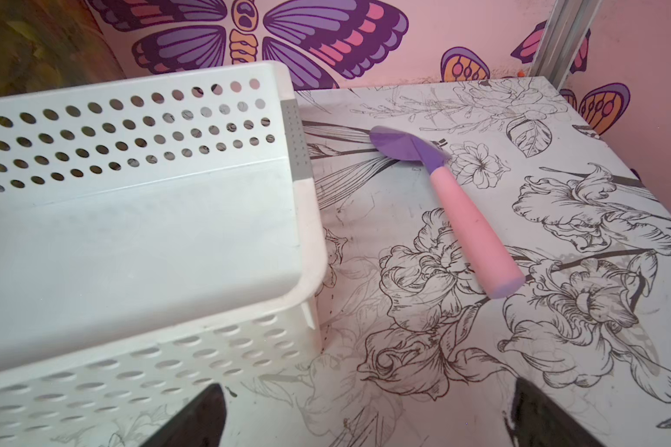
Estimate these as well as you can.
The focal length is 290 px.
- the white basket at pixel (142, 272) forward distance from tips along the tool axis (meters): 0.112
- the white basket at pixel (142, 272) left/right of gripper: left
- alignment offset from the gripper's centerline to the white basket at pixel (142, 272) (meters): 0.163 to the left and 0.030 down
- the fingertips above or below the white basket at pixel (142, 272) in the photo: below
